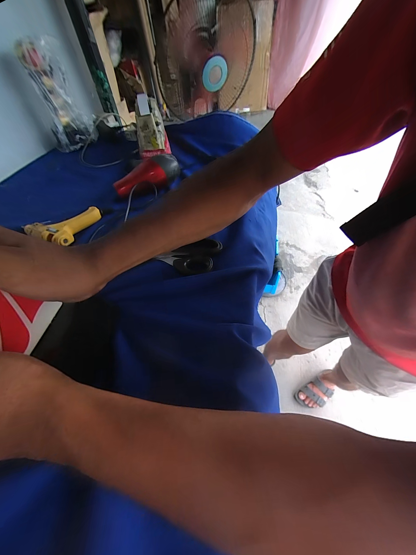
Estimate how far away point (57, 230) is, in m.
0.39
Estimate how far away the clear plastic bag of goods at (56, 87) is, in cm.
59.8
